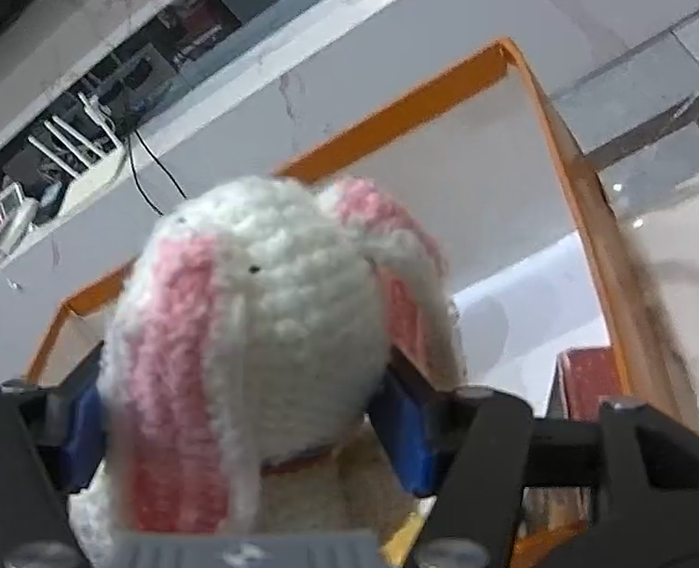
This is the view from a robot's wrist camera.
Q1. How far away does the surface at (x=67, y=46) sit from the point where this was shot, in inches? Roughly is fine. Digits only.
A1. 55

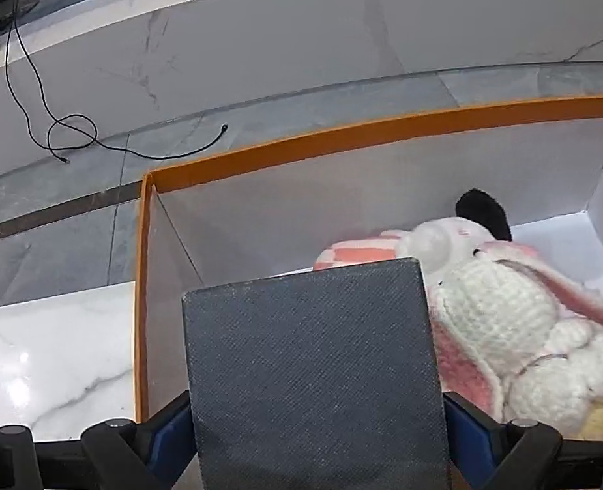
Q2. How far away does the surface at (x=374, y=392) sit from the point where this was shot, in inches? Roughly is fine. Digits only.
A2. 5

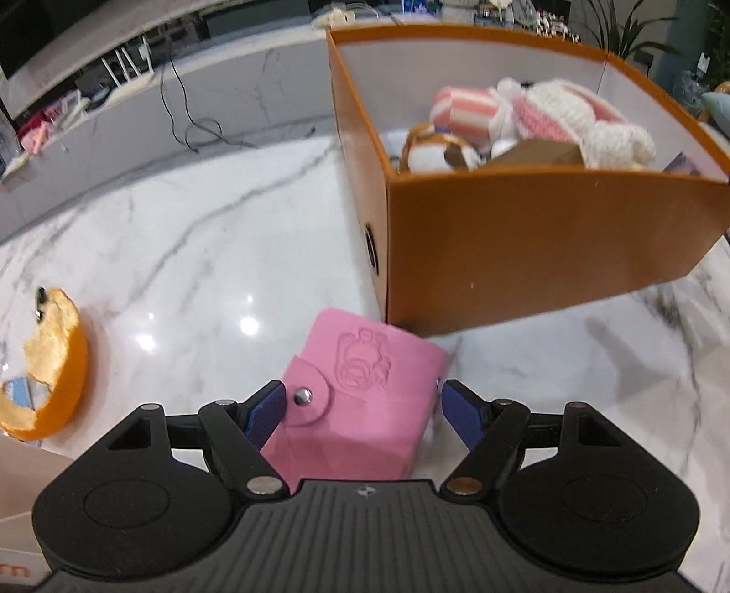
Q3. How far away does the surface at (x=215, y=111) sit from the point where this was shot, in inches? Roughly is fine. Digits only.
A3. 36

